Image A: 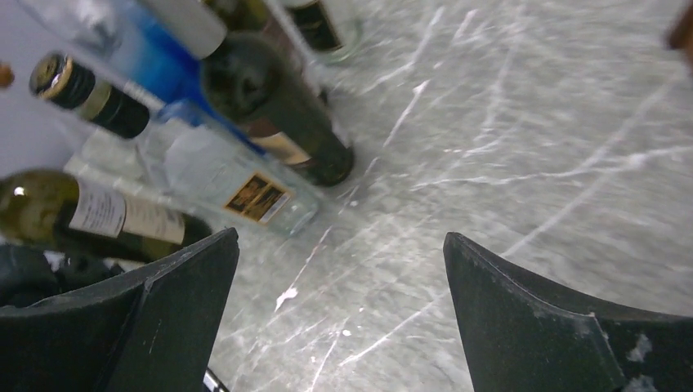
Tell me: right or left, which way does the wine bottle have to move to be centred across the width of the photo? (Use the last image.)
right
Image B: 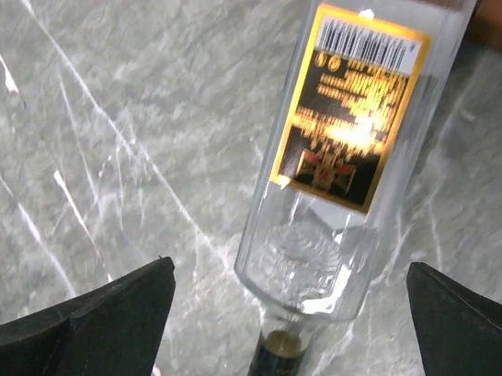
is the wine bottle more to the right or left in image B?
right
